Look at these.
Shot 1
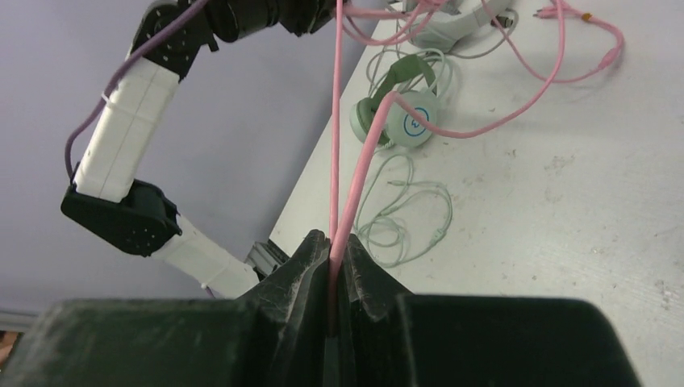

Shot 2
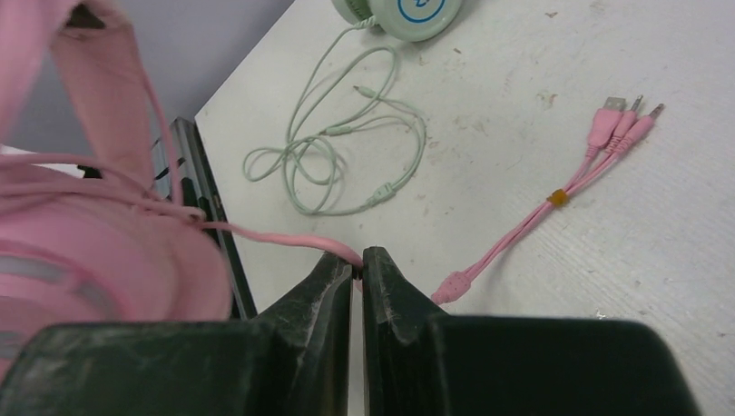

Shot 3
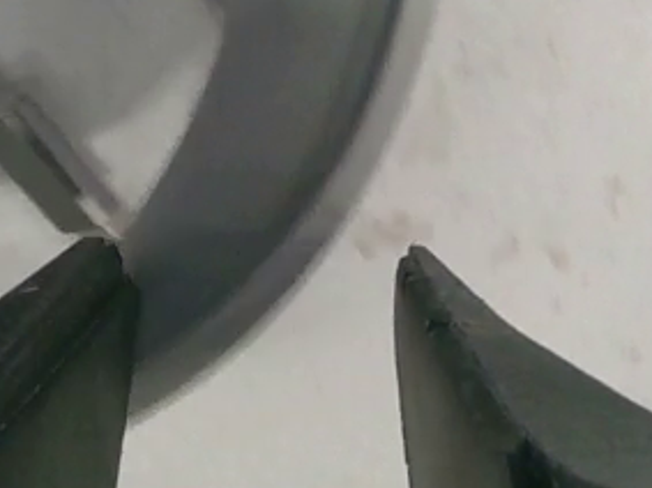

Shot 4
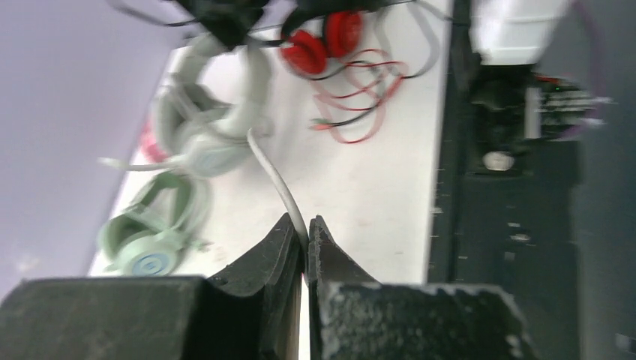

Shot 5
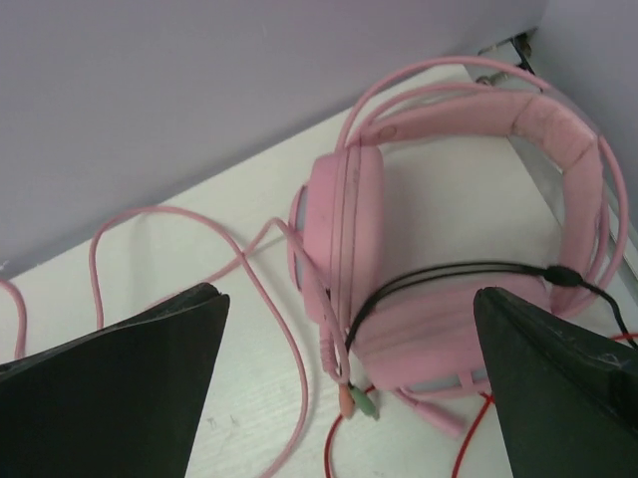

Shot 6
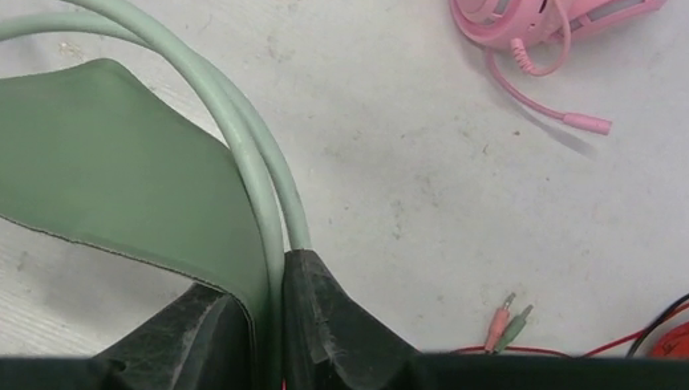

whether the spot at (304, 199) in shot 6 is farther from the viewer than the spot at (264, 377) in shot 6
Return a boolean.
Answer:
true
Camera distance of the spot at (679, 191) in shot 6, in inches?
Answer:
19.3 inches
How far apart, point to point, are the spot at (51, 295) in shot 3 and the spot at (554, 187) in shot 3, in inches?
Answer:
7.0 inches
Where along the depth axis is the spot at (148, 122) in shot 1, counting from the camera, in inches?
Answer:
15.8 inches
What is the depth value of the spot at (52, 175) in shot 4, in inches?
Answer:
25.4 inches
